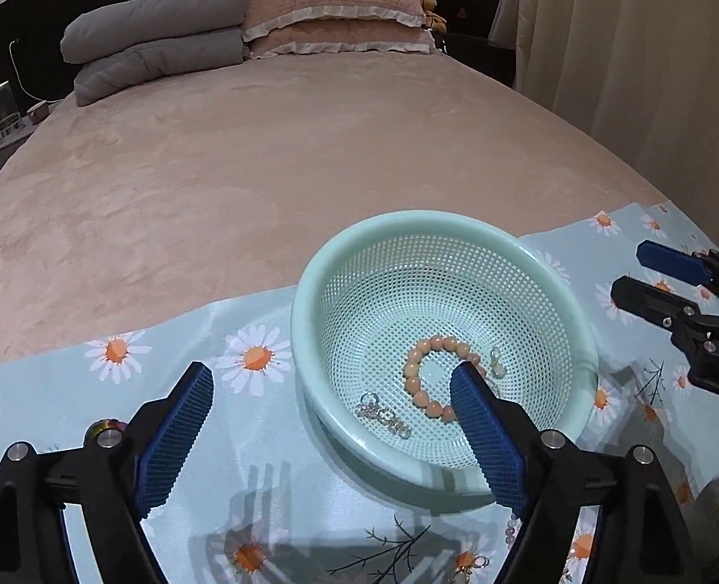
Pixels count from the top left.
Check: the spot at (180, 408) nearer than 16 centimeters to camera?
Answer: yes
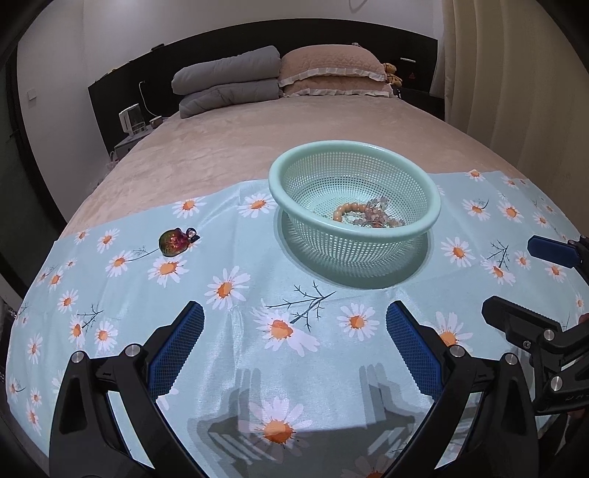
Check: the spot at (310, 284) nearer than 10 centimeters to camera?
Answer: no
